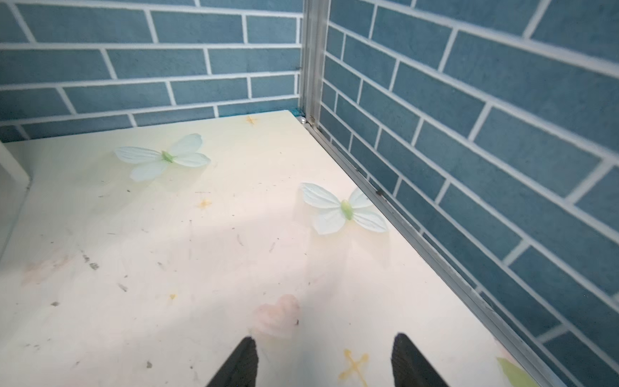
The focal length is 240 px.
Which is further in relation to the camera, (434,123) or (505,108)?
(434,123)

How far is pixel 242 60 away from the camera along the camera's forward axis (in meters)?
0.416

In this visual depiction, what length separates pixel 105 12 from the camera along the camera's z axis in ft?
1.048

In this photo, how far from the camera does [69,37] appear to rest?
0.320 meters

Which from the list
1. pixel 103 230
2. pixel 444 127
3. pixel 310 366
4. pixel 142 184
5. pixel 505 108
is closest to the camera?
pixel 310 366

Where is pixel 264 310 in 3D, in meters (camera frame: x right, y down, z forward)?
(-0.036, 0.089, 0.192)

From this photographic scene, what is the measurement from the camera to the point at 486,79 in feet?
0.723

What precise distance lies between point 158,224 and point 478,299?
0.355 m

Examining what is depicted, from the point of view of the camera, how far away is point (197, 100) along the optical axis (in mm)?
419

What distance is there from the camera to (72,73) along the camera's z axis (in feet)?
1.112

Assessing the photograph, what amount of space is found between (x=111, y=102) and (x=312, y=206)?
33.5 cm

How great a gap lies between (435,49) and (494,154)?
120 mm

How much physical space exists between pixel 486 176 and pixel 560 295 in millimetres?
115

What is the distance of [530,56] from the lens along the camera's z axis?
0.623ft

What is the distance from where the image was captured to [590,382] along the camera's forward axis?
187 mm

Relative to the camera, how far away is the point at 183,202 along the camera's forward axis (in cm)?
27.1

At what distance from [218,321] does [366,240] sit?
6.18 inches

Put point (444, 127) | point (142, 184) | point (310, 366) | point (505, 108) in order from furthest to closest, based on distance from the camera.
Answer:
1. point (142, 184)
2. point (444, 127)
3. point (505, 108)
4. point (310, 366)

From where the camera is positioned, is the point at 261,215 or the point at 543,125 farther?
the point at 261,215

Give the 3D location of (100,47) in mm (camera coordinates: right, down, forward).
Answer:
(-268, -175, 336)

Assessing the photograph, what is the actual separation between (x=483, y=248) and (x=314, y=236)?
0.184 m

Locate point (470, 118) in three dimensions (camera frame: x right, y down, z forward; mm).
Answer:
(162, -69, 239)

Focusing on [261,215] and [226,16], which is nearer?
[261,215]
